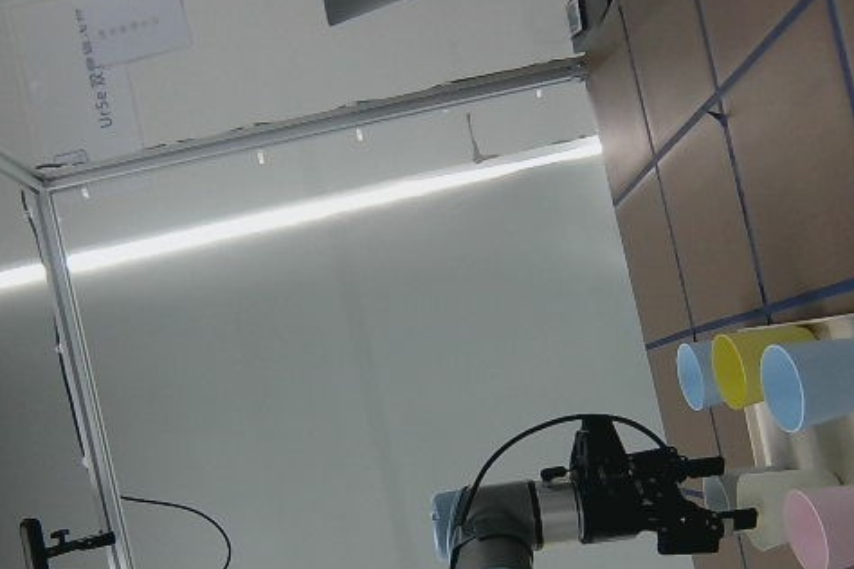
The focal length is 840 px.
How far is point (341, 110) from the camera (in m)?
1.411
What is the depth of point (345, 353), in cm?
259.7
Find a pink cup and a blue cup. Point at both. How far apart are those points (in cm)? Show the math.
Pink cup: at (840, 528), depth ≈ 69.4 cm
Blue cup: at (824, 380), depth ≈ 67.9 cm
Offset across the image ≈ 12.4 cm
Depth offset = 69.4 - 67.9 = 1.5 cm
Straight-line distance = sqrt(offset across the image^2 + depth offset^2) = sqrt(12.4^2 + 1.5^2) = 12.5 cm
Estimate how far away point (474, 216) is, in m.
2.580
